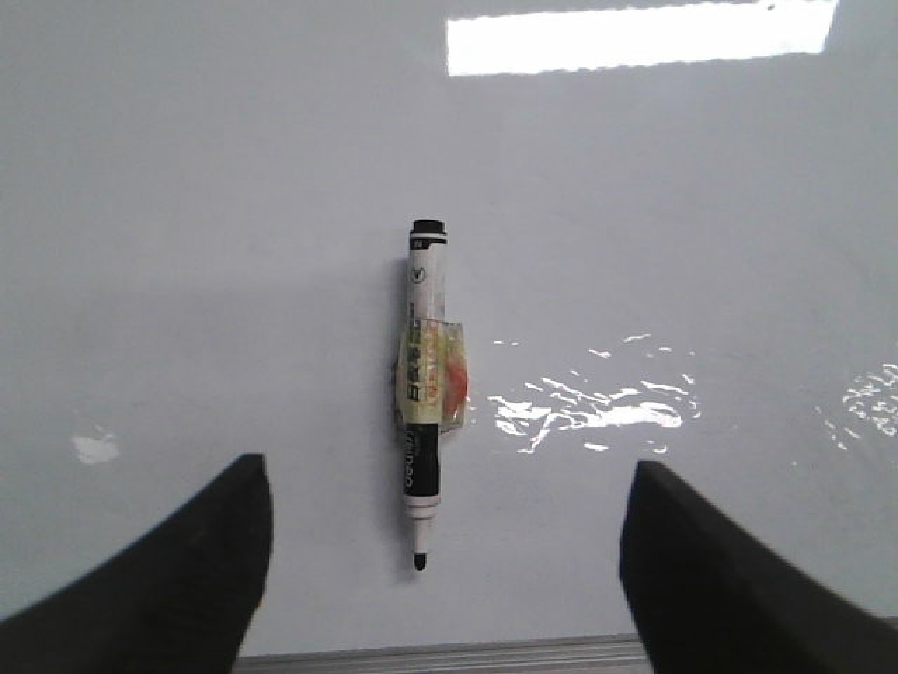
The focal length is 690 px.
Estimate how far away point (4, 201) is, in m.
0.289
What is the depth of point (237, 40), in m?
0.300
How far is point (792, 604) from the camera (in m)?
0.075
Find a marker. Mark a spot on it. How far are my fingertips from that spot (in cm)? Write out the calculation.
Where the fingertips would meet: at (447, 505), depth ≈ 11.6 cm
Marker: at (425, 298), depth ≈ 26.8 cm
Ahead = object depth − fingertip depth = 26.8 − 11.6 = 15.2 cm
Right of the fingertips ≈ -0.9 cm
Down from the fingertips ≈ -3.7 cm
Total distance = √(ahead² + right² + down²) = √(15.2² + (-0.9)² + (-3.7)²) = 15.7 cm
